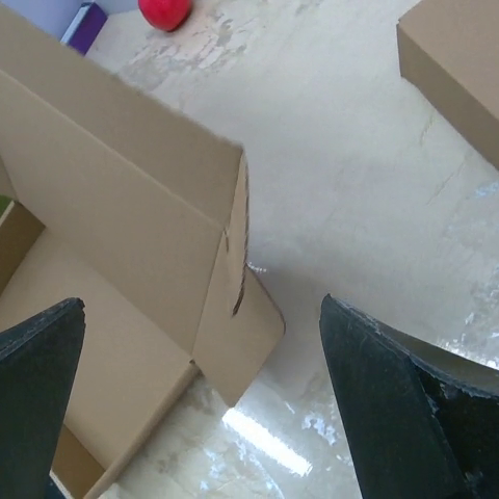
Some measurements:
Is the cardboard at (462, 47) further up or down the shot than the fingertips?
Up
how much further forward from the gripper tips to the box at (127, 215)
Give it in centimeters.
Around 11.7 cm
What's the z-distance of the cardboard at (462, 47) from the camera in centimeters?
Around 29.9 cm
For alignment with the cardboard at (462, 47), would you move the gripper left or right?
Right
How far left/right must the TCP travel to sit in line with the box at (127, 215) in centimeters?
Left by 5.1 cm
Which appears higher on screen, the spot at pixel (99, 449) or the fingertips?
The fingertips
